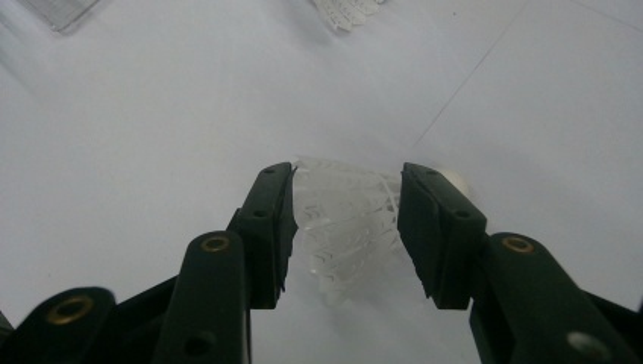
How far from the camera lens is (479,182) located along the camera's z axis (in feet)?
0.560

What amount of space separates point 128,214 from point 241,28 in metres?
0.136

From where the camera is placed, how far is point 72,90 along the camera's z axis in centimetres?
21.4

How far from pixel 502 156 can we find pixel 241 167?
141 mm

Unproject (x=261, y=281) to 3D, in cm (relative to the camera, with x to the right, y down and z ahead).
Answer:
(-1.4, 2.3, 7.6)

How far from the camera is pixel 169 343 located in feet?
0.158

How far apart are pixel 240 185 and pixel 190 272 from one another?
0.400 ft

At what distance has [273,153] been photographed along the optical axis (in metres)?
0.187

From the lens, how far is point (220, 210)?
179 millimetres

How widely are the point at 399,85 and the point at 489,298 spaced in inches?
5.91

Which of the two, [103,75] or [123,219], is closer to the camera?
[123,219]

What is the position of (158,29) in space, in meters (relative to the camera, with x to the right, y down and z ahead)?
(-0.110, -0.103, 0.222)

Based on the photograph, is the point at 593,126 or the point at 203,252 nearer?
the point at 203,252

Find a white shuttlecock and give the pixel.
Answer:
(341, 234)

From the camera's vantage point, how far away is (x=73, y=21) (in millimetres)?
230

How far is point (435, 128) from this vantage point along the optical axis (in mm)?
182

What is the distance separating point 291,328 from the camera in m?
0.158
